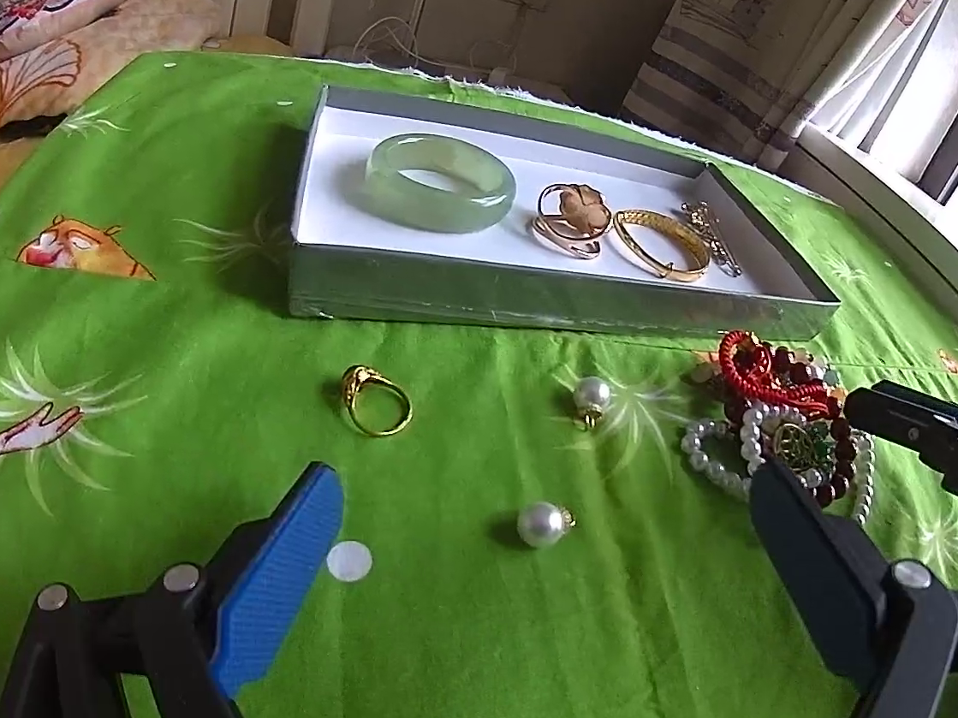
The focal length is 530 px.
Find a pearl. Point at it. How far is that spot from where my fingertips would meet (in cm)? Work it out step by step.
Where the fingertips would meet: at (545, 461), depth ≈ 13.1 cm
Pearl: at (541, 523), depth ≈ 14.2 cm
Ahead = object depth − fingertip depth = 14.2 − 13.1 = 1.1 cm
Right of the fingertips ≈ -0.1 cm
Down from the fingertips ≈ 2.2 cm
Total distance = √(ahead² + right² + down²) = √(1.1² + (-0.1)² + 2.2²) = 2.5 cm
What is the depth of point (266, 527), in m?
0.082
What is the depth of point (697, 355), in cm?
24.6
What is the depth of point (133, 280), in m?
0.157
